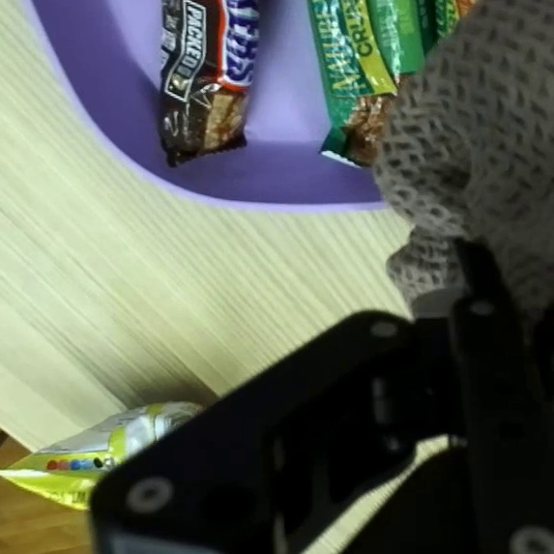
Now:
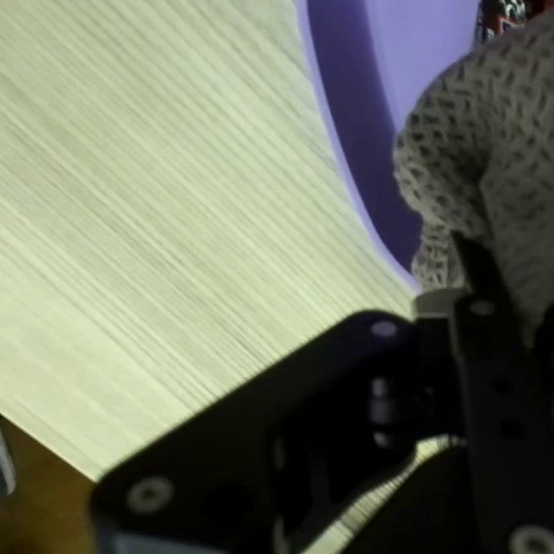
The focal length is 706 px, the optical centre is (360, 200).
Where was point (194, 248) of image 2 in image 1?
out of view
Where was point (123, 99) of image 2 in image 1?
out of view
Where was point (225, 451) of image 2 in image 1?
on the gripper
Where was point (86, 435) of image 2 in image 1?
out of view
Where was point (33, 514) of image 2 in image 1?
out of view
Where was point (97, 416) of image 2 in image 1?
out of view
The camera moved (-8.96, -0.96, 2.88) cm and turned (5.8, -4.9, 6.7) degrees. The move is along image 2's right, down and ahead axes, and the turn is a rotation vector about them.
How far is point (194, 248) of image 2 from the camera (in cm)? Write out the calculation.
Match in image 1: out of view, so can't triangulate
Estimated depth ≈ 29.9 cm
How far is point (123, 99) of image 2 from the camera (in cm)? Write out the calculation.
Match in image 1: out of view, so can't triangulate
Estimated depth ≈ 26.5 cm
